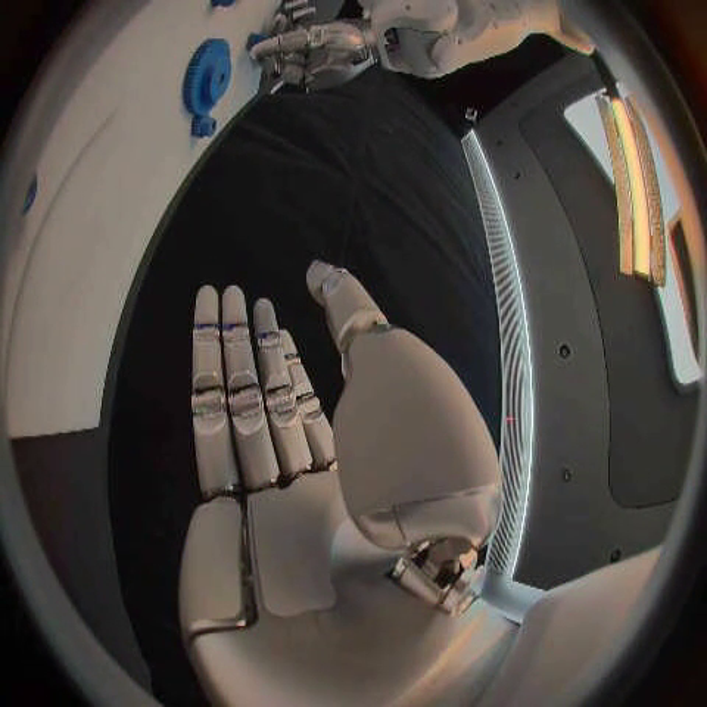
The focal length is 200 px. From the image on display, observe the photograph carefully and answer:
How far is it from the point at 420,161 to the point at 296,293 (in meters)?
1.186

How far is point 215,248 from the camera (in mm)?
506

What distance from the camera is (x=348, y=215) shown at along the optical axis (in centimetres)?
74.8

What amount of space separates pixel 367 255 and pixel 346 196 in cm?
23.5

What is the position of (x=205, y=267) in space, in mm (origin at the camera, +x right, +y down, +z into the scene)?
(-424, -205, 485)

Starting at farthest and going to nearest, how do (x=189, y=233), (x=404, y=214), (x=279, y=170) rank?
1. (x=404, y=214)
2. (x=279, y=170)
3. (x=189, y=233)

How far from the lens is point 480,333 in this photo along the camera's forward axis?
110.7cm

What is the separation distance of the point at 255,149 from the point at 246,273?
45.4 centimetres

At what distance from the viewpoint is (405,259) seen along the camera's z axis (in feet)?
2.846

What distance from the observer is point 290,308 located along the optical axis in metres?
0.605

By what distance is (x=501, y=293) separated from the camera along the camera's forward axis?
1.242 metres

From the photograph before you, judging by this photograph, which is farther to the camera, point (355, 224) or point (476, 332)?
point (476, 332)

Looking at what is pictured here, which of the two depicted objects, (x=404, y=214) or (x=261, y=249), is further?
(x=404, y=214)

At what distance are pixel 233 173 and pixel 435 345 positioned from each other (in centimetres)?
102.0

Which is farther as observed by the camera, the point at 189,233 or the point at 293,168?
the point at 293,168

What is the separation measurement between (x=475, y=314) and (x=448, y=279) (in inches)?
11.28

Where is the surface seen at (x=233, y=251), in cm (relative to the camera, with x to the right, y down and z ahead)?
(-35.8, -25.6, 53.4)

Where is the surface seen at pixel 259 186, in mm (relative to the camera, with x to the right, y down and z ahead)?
(-319, -485, 587)

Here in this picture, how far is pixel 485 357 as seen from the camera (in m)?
1.107

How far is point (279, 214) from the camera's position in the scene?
2.016 ft

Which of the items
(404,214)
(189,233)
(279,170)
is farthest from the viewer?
(404,214)

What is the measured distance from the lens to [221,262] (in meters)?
0.513

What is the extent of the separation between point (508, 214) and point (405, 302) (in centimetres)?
155.9
